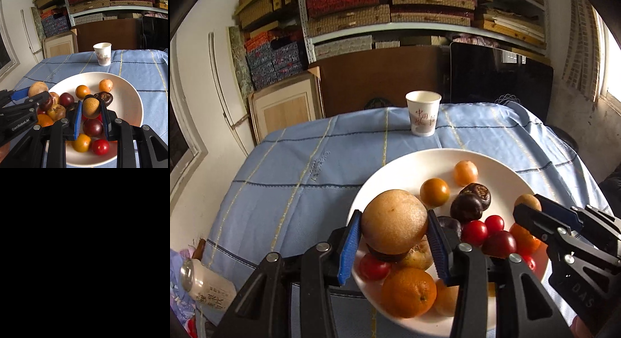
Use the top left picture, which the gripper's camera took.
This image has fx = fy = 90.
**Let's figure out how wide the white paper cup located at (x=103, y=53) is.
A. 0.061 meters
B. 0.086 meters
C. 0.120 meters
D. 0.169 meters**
A

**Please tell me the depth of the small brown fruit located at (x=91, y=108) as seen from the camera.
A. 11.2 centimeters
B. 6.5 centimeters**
A

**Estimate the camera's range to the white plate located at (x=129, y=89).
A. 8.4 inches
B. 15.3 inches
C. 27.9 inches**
A

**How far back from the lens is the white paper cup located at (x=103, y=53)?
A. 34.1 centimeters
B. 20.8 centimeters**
A

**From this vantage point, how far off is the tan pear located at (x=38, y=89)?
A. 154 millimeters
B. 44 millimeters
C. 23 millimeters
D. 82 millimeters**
A

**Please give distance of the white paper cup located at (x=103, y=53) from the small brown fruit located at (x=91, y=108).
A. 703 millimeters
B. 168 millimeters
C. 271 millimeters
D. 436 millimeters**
C

